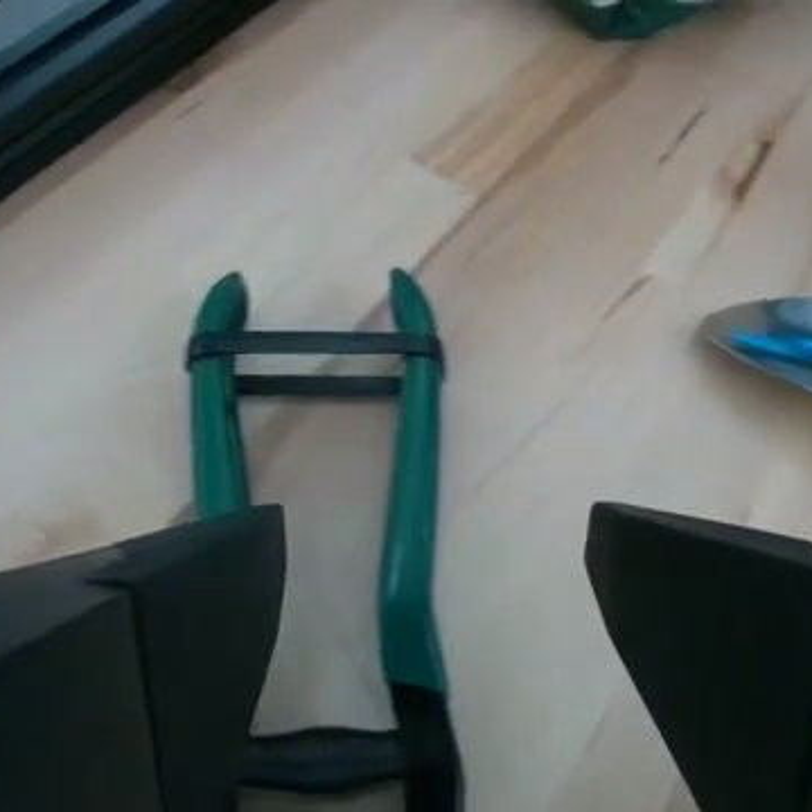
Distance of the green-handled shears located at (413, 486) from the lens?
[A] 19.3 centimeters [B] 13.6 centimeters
B
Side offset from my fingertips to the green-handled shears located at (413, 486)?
left 0.3 centimeters
